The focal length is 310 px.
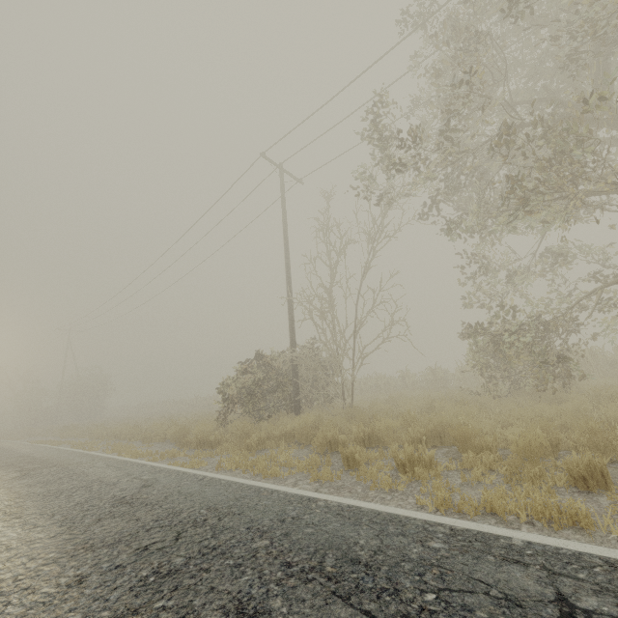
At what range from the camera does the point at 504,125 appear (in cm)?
580

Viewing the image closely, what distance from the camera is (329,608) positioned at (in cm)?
172

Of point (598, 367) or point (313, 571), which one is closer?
point (313, 571)

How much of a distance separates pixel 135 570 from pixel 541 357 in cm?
939

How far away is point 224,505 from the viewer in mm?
3607

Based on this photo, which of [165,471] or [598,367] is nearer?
[165,471]

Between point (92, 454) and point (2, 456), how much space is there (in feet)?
15.9

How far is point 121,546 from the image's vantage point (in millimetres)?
2777

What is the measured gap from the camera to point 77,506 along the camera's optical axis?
4109mm

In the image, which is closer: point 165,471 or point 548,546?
point 548,546

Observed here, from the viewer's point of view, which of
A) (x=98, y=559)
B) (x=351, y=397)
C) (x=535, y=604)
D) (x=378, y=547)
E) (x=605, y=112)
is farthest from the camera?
(x=351, y=397)

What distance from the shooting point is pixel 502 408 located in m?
8.38

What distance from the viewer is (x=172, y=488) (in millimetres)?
4594

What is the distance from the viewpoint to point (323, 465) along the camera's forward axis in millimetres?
5539

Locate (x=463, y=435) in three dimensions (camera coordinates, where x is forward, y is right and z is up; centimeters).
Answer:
(518, 258, -213)

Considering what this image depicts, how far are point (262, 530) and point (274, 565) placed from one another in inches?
25.8

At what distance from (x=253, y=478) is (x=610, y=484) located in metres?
4.65

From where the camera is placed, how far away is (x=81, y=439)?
657 inches

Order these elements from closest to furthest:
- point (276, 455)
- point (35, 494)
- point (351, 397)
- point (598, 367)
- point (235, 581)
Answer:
point (235, 581), point (35, 494), point (276, 455), point (351, 397), point (598, 367)

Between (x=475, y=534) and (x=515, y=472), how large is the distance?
1.89 m

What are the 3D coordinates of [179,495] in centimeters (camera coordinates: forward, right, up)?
(416, -175, -252)
